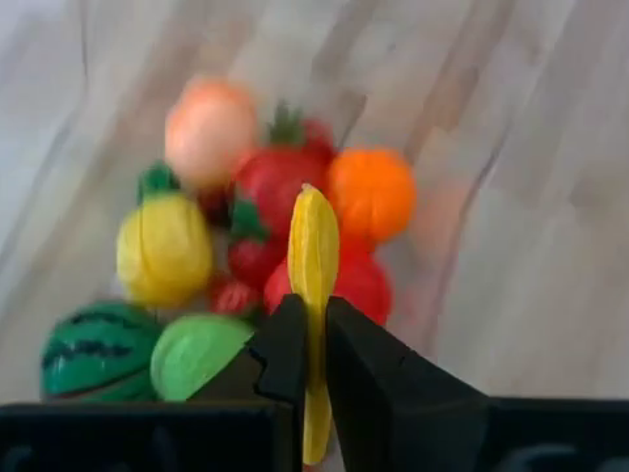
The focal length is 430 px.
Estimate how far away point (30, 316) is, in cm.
25.6
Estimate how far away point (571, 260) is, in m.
0.24
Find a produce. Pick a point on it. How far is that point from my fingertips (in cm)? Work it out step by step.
Where the fingertips would meet: pixel (312, 314), depth: about 11.0 cm
Produce: pixel (370, 172), depth: about 20.3 cm
Forward = object depth - fingertip depth = 20.3 - 11.0 = 9.3 cm
Right of the fingertips: about 3.6 cm
Down from the fingertips: about -5.1 cm
Straight-line distance = sqrt(forward^2 + right^2 + down^2) = sqrt(9.3^2 + 3.6^2 + (-5.1)^2) = 11.2 cm
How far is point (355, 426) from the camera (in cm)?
7.1
